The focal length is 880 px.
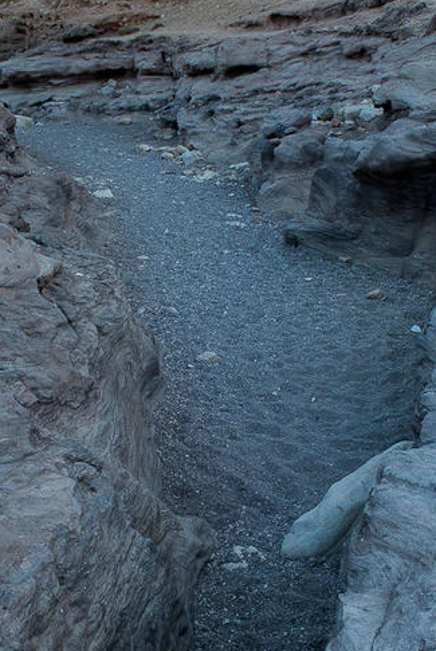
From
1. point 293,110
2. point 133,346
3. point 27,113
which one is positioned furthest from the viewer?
point 27,113

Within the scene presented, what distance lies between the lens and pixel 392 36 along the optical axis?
1433 centimetres

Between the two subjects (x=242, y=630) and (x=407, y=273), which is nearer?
(x=242, y=630)

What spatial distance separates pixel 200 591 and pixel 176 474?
1429 mm

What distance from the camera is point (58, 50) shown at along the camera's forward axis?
1953 centimetres

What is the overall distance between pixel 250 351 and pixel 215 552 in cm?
308

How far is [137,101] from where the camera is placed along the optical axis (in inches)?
666

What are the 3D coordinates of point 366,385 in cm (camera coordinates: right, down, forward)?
(128, 53, 758)

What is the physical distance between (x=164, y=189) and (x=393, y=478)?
9.43 m

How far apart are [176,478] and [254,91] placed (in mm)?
9775

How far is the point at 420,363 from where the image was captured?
708cm

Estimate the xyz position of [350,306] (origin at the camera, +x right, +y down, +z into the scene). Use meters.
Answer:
(1.38, -0.18, 9.27)

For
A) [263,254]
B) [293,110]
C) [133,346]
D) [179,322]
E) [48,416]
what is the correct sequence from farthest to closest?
[293,110] > [263,254] > [179,322] > [133,346] > [48,416]

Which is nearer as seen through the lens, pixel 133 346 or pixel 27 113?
pixel 133 346

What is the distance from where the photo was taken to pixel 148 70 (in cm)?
1775

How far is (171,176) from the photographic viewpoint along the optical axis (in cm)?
1363

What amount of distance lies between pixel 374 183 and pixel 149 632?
22.8ft

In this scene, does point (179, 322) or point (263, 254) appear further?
point (263, 254)

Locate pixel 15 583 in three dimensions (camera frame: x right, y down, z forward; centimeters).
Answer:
(-81, 103, 346)

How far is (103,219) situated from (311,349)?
4096mm

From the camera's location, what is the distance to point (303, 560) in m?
5.43

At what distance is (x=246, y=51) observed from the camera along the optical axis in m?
15.9

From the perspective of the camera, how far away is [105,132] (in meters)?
16.4
